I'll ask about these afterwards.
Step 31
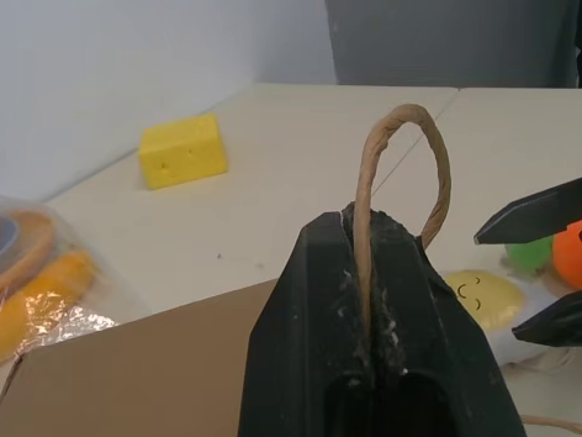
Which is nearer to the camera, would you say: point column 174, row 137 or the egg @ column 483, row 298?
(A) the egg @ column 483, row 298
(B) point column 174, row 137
A
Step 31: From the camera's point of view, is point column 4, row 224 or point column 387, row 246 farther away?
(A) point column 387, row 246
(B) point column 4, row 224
B
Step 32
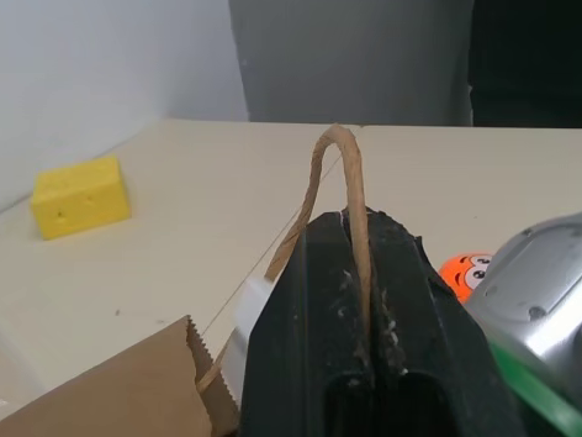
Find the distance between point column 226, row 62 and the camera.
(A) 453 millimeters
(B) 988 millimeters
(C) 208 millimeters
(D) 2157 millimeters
B
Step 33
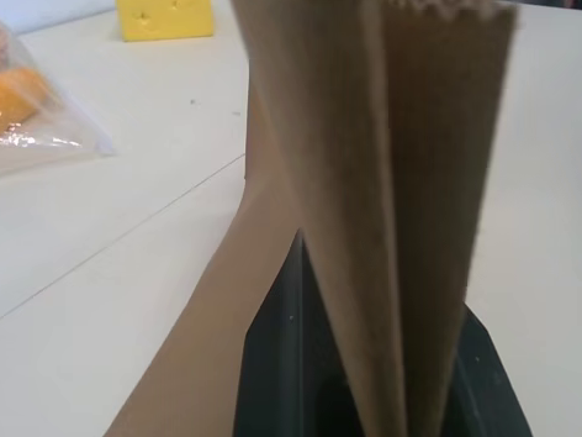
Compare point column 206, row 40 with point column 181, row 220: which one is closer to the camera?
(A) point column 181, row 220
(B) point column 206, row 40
A
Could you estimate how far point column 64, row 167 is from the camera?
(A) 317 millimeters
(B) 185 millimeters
A
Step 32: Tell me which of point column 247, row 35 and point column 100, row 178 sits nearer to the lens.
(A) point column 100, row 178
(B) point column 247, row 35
A
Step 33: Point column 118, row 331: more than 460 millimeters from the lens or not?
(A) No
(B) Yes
A
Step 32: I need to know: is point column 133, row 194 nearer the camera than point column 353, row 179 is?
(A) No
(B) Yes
A
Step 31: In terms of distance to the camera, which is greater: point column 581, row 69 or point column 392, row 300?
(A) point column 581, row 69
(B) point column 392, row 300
A
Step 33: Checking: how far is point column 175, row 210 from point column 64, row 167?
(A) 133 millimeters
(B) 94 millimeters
B
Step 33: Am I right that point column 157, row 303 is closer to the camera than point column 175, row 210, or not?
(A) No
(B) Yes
B
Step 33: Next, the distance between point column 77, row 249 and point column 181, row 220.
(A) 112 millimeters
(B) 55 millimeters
B
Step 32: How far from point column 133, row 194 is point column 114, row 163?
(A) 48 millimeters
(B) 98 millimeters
A
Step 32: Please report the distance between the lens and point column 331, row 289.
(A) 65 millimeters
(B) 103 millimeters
A
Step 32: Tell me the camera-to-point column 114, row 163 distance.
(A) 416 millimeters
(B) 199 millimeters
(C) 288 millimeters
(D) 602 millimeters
D
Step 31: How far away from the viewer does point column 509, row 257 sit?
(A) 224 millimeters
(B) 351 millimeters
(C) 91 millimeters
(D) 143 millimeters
B
